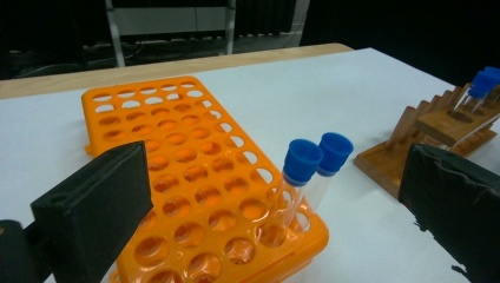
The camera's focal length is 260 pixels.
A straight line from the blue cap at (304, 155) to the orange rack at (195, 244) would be 0.089 m long.
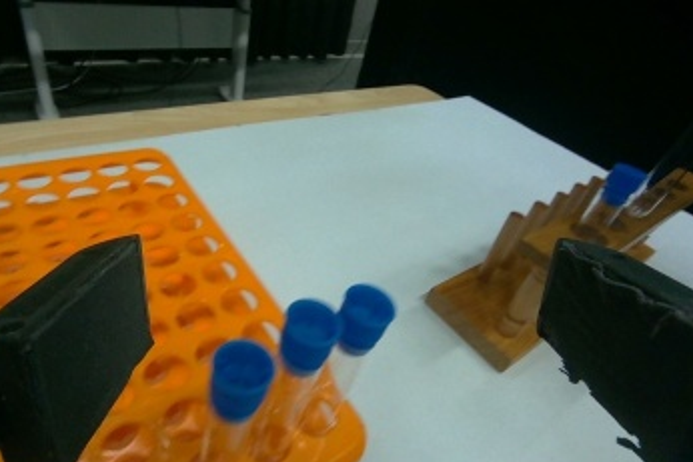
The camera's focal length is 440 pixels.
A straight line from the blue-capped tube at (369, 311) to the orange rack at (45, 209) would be 0.202 m long.
